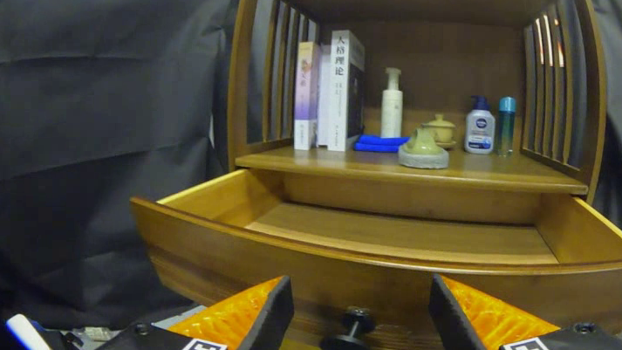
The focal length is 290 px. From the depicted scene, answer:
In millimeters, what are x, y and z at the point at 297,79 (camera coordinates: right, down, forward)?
(-31, -206, 520)

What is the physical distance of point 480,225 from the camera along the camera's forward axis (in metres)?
0.414

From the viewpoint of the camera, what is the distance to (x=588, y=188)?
0.784ft

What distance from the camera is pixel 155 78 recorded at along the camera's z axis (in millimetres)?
839

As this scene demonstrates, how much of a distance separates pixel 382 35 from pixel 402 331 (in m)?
0.709

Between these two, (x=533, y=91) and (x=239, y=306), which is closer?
(x=239, y=306)

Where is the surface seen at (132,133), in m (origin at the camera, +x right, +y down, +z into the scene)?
(-0.601, -0.149, 0.802)

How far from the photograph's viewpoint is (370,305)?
174mm

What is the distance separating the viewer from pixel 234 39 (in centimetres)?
40.0

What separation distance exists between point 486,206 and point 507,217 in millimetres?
48

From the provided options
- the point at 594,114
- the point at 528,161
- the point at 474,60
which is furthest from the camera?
the point at 474,60

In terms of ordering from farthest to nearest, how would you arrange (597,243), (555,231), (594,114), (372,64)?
1. (372,64)
2. (555,231)
3. (594,114)
4. (597,243)

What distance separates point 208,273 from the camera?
244 mm

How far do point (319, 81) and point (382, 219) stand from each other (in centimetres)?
32.6

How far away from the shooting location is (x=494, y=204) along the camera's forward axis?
0.400m

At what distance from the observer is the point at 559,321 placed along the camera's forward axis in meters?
0.120

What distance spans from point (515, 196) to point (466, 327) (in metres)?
0.405

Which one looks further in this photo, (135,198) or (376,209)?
(376,209)

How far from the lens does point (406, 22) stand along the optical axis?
59.0 centimetres

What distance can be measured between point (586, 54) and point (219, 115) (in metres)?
1.066

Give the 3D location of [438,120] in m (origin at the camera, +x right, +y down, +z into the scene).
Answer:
(0.272, -0.138, 0.565)

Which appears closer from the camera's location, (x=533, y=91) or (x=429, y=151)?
(x=429, y=151)

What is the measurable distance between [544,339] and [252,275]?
20.3 cm
